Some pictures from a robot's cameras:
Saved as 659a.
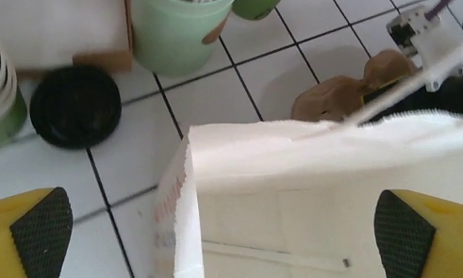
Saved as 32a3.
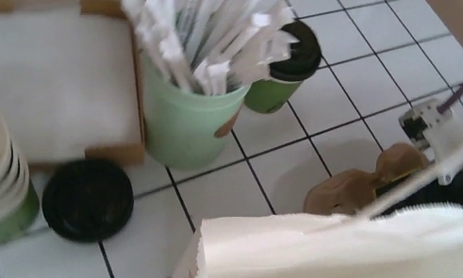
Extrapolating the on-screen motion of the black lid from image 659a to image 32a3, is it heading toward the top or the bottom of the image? the bottom
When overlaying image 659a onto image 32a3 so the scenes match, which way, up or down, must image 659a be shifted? down
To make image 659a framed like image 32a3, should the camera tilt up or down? up
